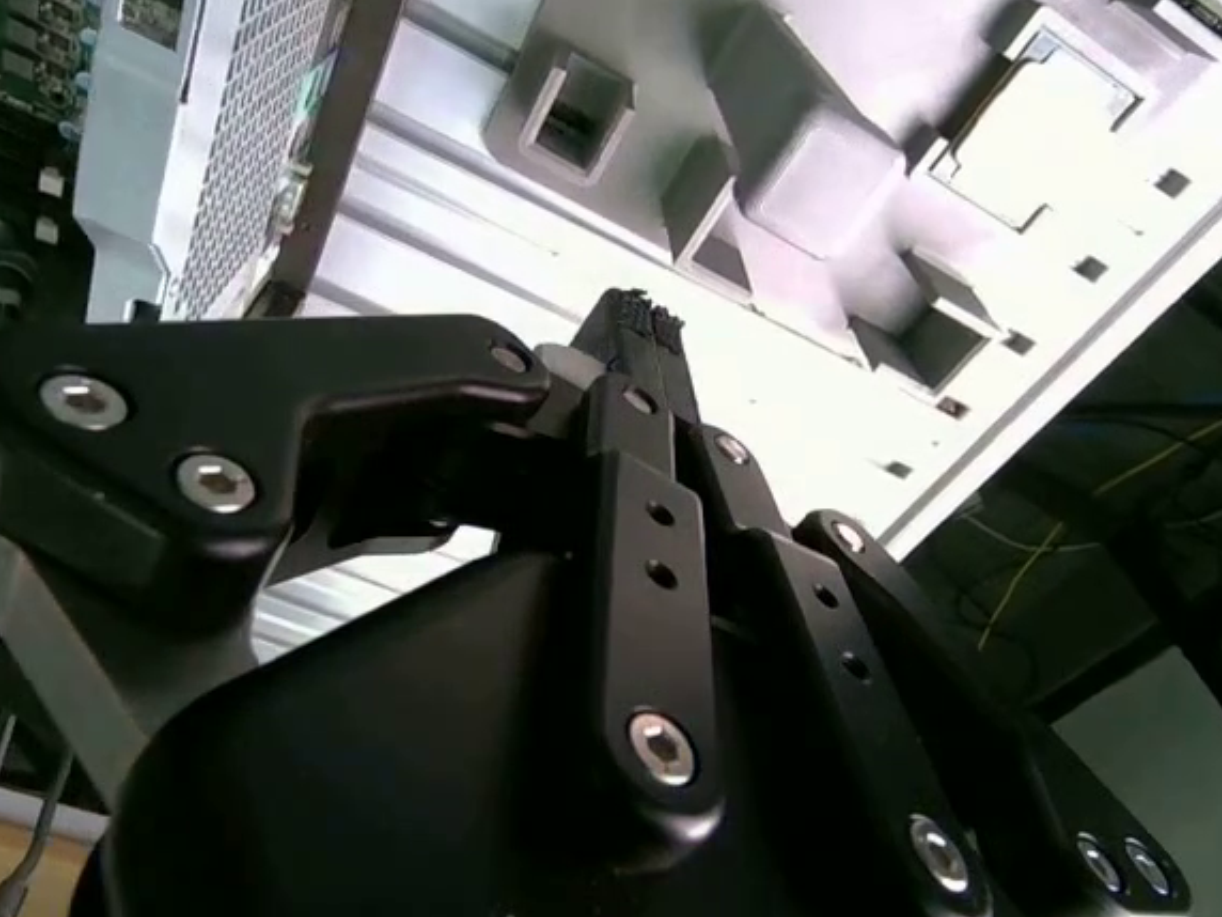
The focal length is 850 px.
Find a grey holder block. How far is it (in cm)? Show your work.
Location: (819, 172)
Opposite edges: (737, 182), (838, 90)
Size in pixels = sqrt((838 - 737)^2 + (182 - 90)^2) = 137 px
Physical size ≈ 3.1 cm
Distance from the camera = focal length * physical size / size in pixels = 850 * 3.1 / 137 = 19.2 cm
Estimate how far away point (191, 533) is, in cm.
6.9
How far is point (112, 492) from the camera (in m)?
0.069
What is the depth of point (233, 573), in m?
0.073
